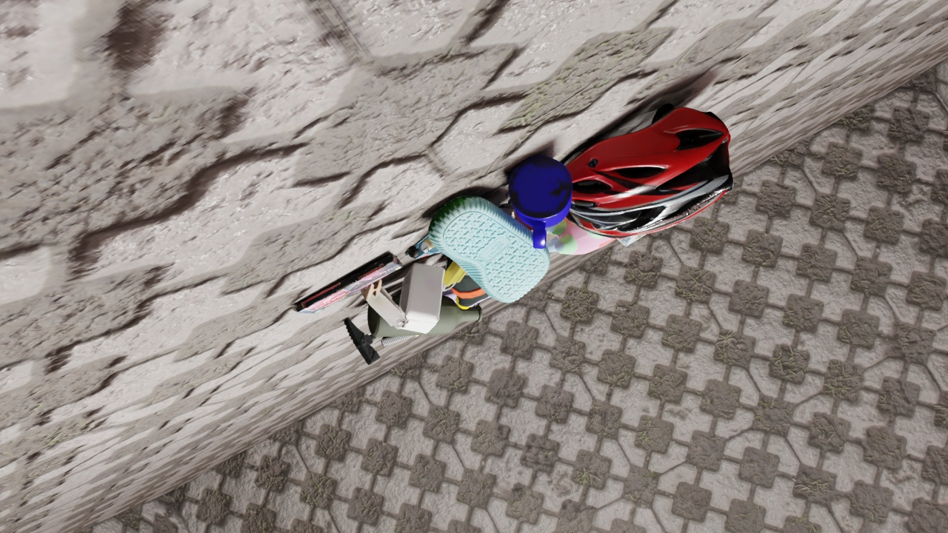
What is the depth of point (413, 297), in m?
1.056
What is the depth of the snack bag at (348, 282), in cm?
96.4
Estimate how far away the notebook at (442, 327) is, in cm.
141.5
